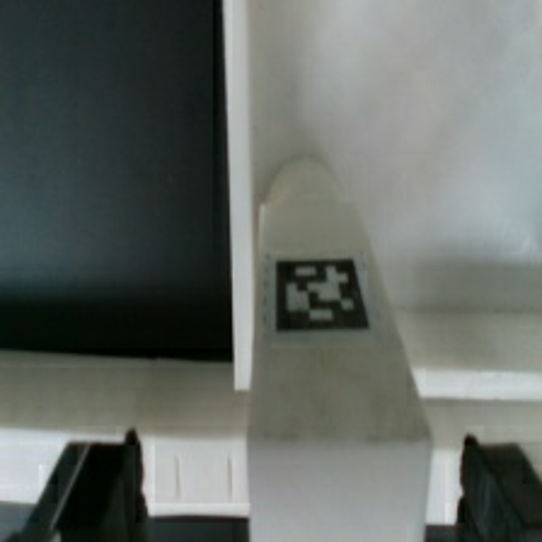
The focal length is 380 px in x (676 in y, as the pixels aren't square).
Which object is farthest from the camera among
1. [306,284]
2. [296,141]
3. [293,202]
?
[296,141]

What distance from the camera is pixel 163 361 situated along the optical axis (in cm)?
16.8

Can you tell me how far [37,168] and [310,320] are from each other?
0.402ft

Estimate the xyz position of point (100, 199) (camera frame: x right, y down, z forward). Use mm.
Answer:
(-69, -15, 152)

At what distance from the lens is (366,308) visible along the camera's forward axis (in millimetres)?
90

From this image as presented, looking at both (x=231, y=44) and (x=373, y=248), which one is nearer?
(x=231, y=44)

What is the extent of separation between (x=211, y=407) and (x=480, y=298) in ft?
0.37

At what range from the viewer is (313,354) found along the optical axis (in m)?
0.08

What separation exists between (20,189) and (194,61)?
0.08 metres

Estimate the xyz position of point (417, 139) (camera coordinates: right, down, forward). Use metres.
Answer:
(0.053, -0.027, 0.143)

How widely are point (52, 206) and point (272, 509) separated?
12.8 cm

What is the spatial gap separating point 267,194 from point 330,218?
35 mm

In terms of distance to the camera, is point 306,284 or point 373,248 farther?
point 373,248

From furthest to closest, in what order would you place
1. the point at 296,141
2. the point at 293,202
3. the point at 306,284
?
the point at 296,141 > the point at 293,202 > the point at 306,284

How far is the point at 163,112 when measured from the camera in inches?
5.67

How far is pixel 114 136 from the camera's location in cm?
14.6

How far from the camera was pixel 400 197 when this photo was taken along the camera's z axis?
149mm

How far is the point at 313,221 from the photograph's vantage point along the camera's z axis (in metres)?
0.12

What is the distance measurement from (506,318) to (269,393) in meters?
0.13

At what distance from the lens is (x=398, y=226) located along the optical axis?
0.498 feet

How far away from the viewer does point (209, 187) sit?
15.1cm

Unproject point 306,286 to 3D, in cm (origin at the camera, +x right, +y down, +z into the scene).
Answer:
(0.8, 0.3, 9.4)
